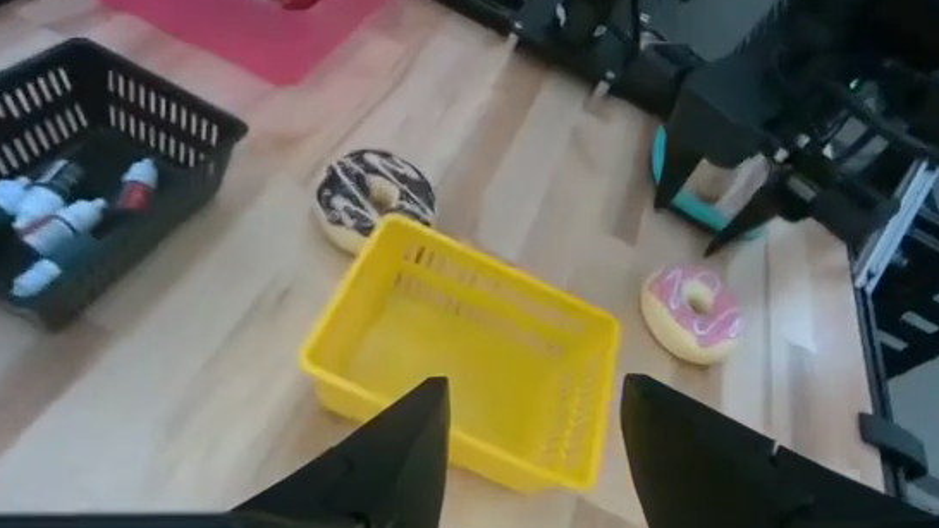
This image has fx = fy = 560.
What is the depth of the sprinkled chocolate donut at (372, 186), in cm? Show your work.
Actual span ≈ 7.8 cm
Edges: (319, 214), (424, 176)
Span in pixels = √((424 − 319)² + (214 − 176)²) = 112 px
Distance = focal length × actual span / span in pixels = 560 × 7.8 / 112 = 39.0 cm
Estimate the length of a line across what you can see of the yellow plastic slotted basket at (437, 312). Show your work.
Actual span ≈ 15.3 cm
Edges: (332, 298), (605, 419)
Span in pixels = √((605 − 332)² + (419 − 298)²) = 299 px
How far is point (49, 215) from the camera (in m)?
0.29
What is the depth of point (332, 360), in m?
0.29
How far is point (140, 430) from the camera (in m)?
0.27
